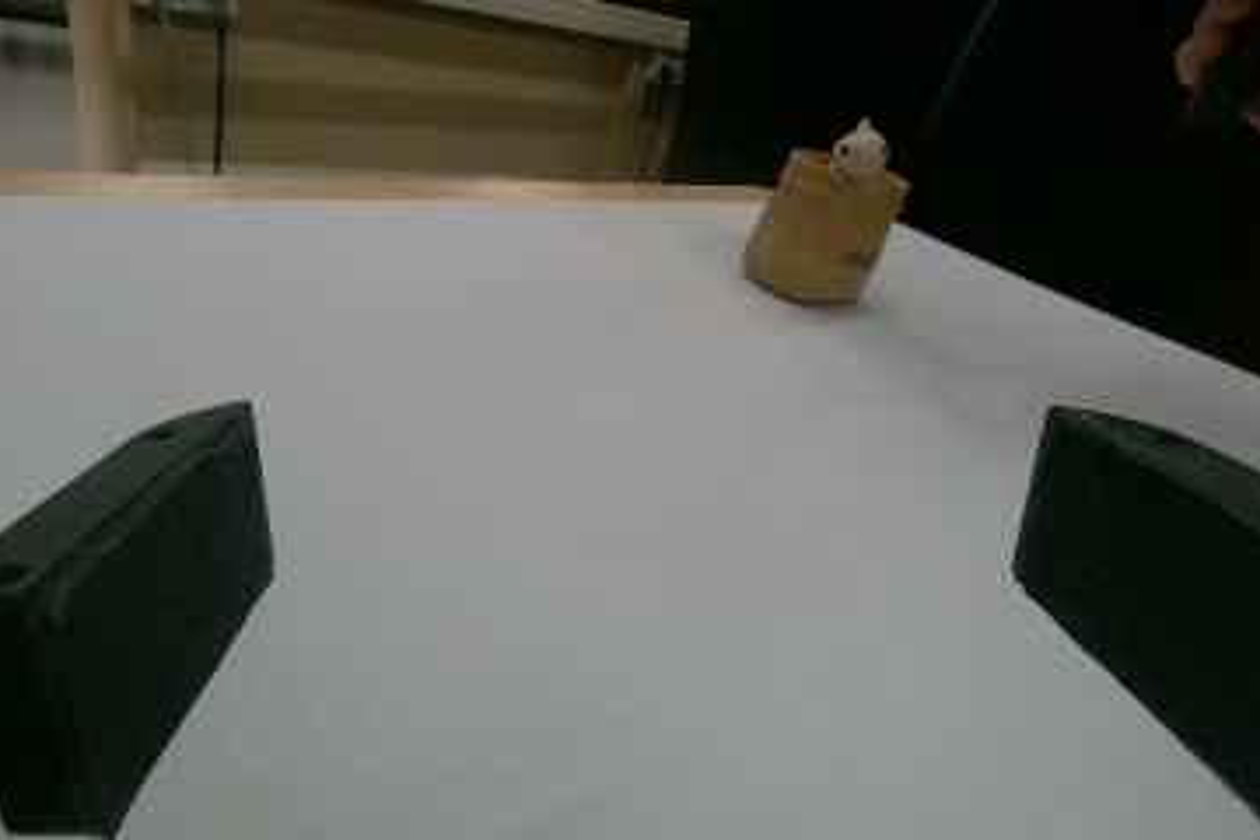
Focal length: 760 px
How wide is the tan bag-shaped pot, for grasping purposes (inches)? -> about 2.8 in
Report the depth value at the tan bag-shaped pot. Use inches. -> about 17.4 in
